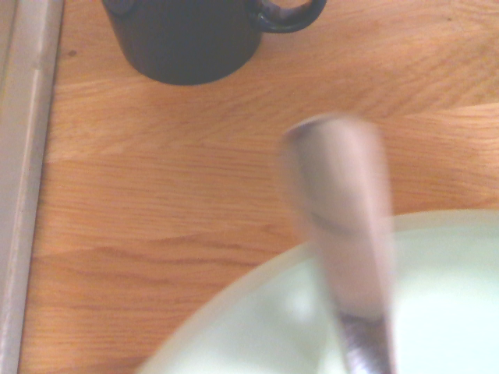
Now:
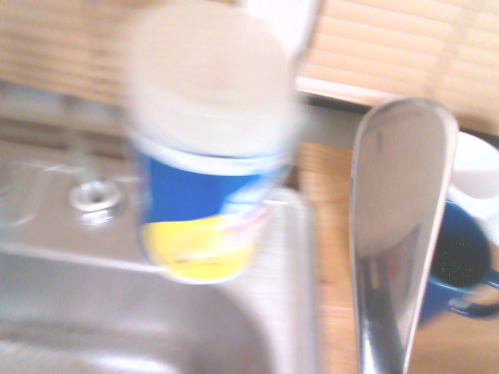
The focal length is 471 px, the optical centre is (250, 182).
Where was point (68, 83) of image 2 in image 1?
out of view
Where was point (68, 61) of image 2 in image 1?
out of view
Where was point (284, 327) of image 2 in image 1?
out of view
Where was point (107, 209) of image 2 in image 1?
out of view
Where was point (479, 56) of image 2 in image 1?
out of view
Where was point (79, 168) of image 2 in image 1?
out of view
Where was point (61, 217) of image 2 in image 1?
out of view
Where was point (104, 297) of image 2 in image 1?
out of view
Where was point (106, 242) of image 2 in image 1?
out of view
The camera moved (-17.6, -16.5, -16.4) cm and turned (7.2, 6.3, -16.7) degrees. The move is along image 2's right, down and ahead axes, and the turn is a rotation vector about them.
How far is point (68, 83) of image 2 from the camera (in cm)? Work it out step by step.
Same point in image 1: out of view, so can't triangulate
Depth by eye ≈ 51.5 cm
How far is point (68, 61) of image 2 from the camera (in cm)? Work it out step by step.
Same point in image 1: out of view, so can't triangulate
Depth by eye ≈ 51.6 cm
